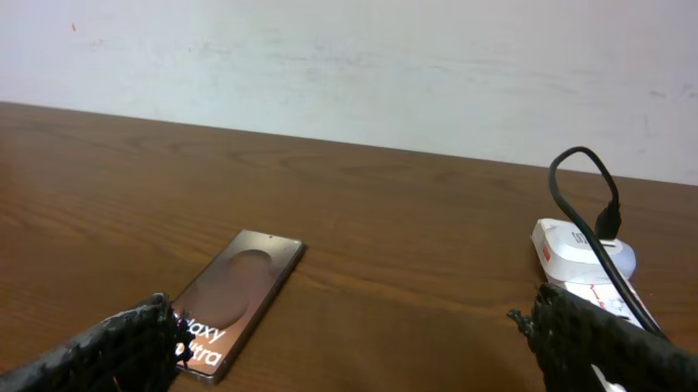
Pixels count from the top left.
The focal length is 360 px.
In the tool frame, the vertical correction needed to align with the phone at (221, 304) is 14.1 centimetres down.
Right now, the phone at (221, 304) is 24.2 centimetres from the gripper tips.
